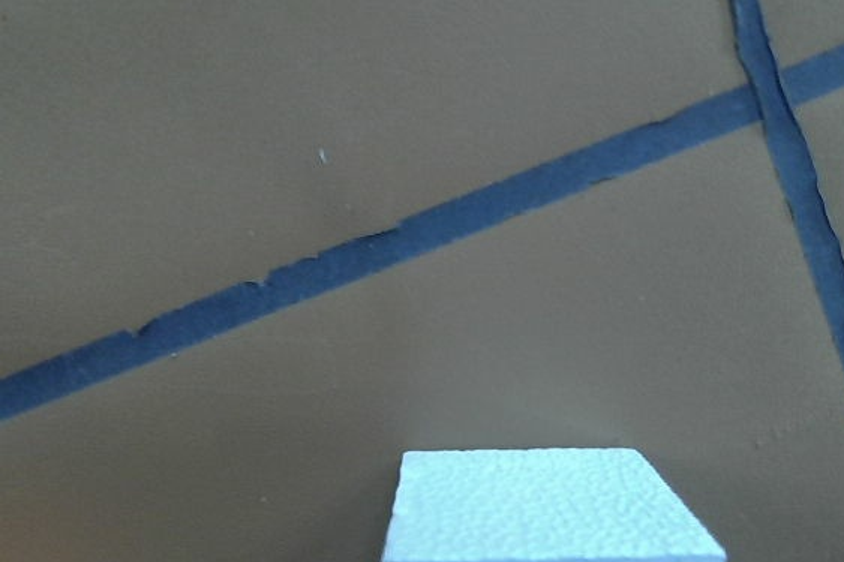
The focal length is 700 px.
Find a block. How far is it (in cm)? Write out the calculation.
Pixel: (525, 553)
Edge pixels: (384, 553), (724, 553)
Apparent size = 724 - 384 = 340 px
Physical size ≈ 5.9 cm
Depth = focal length × physical size / apparent size = 700 × 5.9 / 340 = 12.1 cm
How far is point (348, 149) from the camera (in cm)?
16.8
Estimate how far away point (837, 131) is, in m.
0.173
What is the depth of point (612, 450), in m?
0.176
